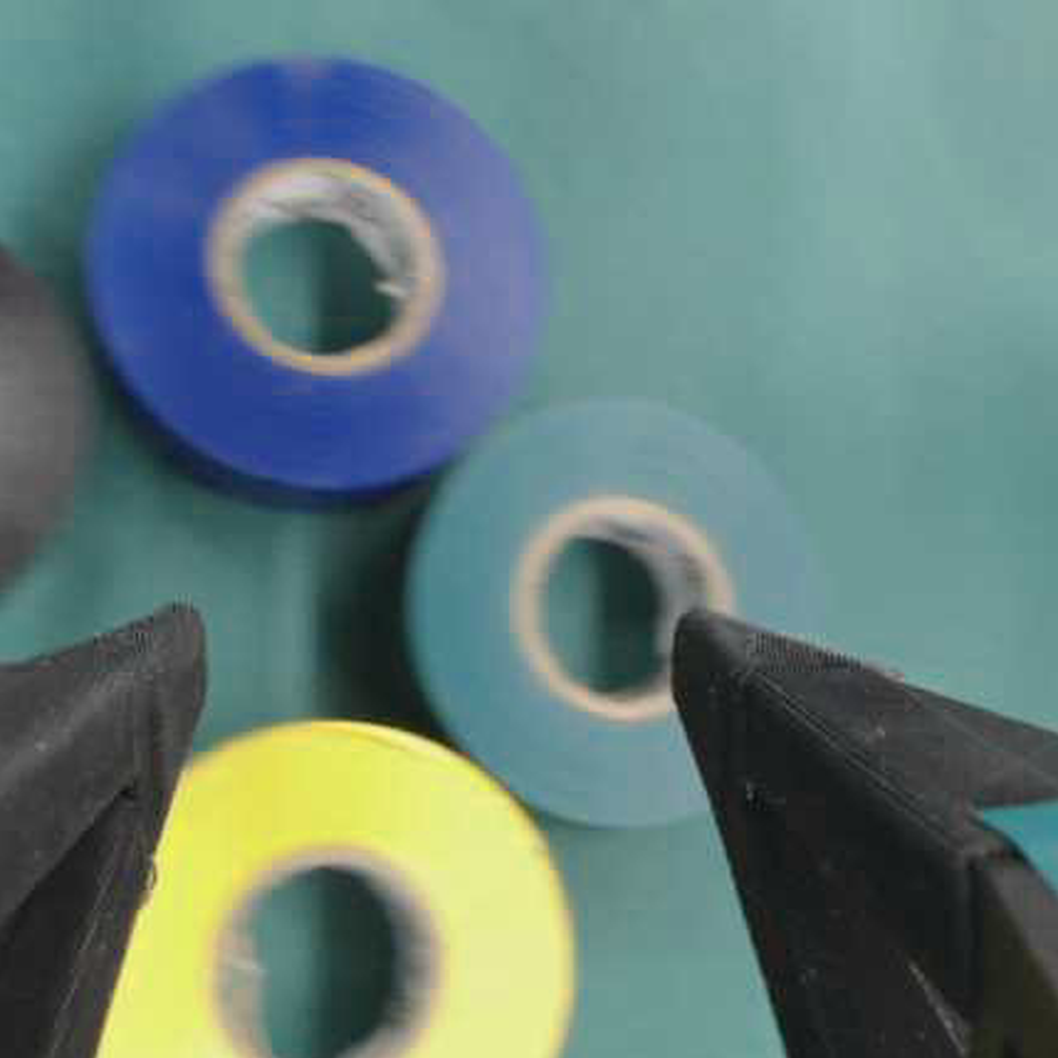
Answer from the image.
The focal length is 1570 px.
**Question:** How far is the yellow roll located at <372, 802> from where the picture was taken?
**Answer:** About 24.0 cm

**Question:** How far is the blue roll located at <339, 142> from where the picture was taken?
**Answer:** About 26.2 cm

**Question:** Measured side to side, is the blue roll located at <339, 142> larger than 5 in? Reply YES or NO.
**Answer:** NO

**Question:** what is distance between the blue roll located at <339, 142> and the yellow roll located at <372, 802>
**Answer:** About 11.0 cm

